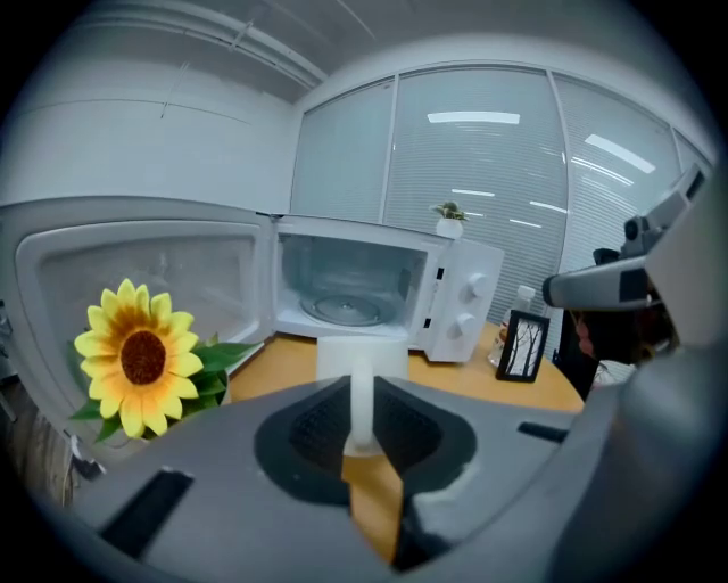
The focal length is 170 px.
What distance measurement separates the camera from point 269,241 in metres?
0.28

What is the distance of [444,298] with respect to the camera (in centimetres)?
30.2

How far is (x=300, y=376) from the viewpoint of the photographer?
0.26 metres

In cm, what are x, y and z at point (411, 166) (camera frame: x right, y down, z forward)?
(31.2, -81.0, 94.6)

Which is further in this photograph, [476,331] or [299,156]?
[299,156]

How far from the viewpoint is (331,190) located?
133.7 cm

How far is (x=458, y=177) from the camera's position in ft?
2.65

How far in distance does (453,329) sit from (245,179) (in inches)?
80.28

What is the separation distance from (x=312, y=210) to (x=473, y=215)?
133.5 centimetres

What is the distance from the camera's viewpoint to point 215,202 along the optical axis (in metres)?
1.16

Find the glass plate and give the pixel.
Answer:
(347, 308)

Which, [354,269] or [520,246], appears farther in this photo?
[520,246]

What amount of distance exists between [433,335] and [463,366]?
12.1cm

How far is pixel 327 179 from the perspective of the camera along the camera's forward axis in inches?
52.93

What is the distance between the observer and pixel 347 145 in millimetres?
1175

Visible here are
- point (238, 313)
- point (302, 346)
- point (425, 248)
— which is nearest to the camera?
point (238, 313)

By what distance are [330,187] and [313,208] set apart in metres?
0.27

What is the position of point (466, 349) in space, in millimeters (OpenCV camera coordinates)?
(214, 118, 313)
